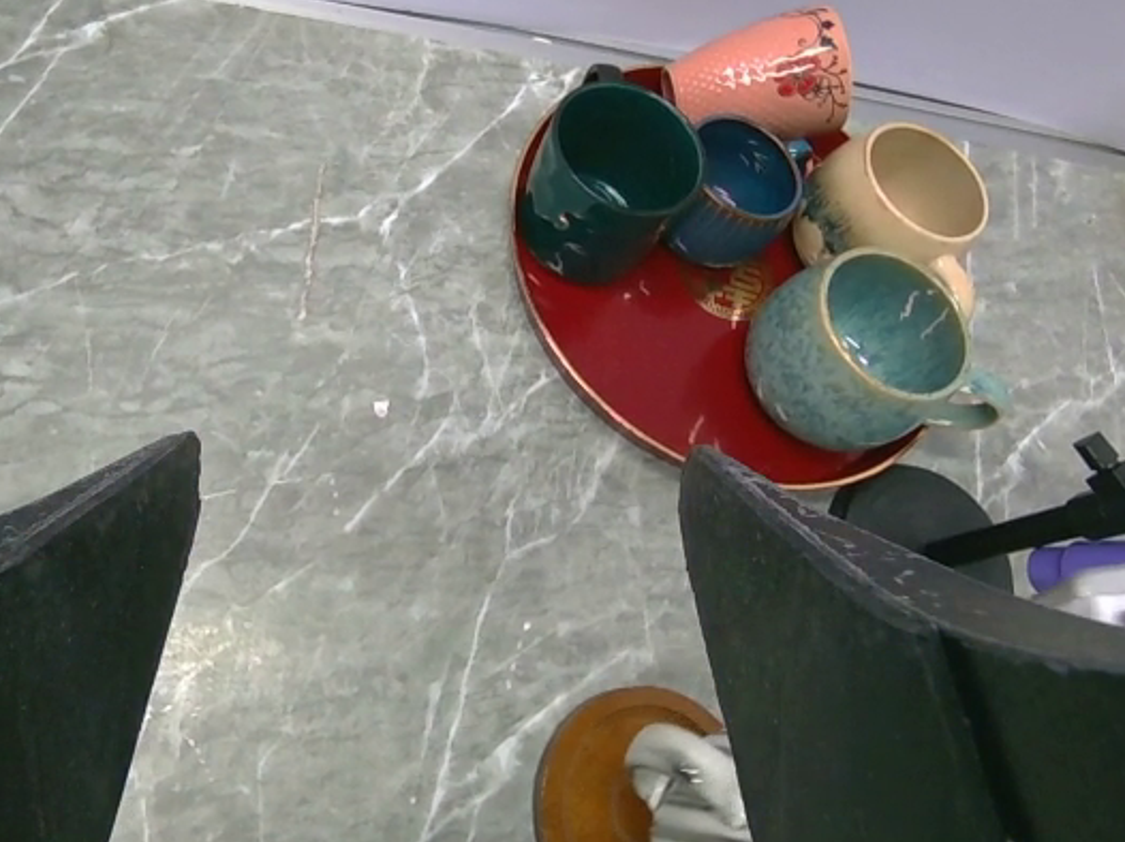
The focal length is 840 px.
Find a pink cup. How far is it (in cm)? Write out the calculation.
Location: (764, 56)
Edges: (748, 27), (769, 132)
Size in the image = √((769 − 748)² + (132 − 27)²) = 107 px
Real size ≈ 6.8 cm
Distance = focal length × real size / size in the image = 840 × 6.8 / 107 = 53.4 cm
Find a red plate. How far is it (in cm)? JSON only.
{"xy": [646, 366], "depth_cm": 49.2}
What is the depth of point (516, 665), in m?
0.409
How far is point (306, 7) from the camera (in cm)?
55.5
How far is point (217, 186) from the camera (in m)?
0.481
